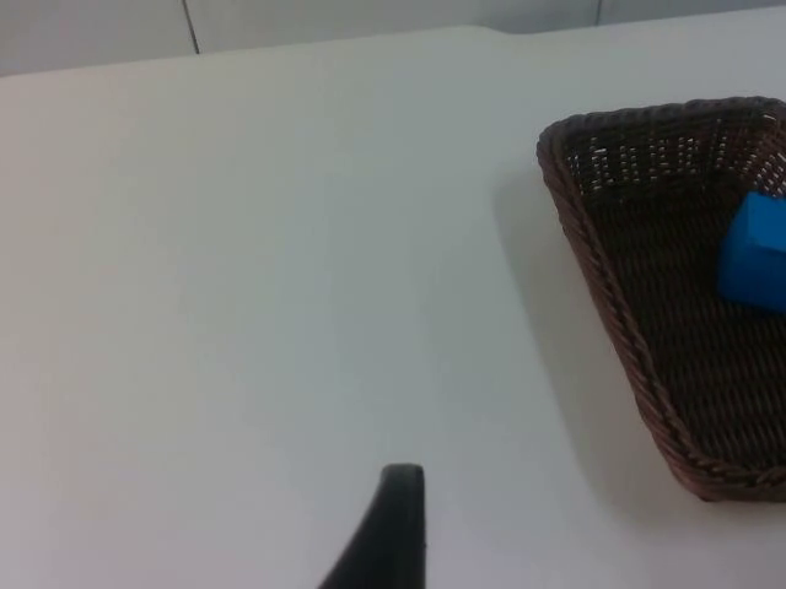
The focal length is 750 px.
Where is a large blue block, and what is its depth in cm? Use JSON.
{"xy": [755, 252], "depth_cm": 45.7}
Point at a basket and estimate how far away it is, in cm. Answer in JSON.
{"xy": [614, 308], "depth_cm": 42.3}
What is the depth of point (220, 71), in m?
0.71
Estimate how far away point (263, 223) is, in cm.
57.4
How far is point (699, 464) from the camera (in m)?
0.36
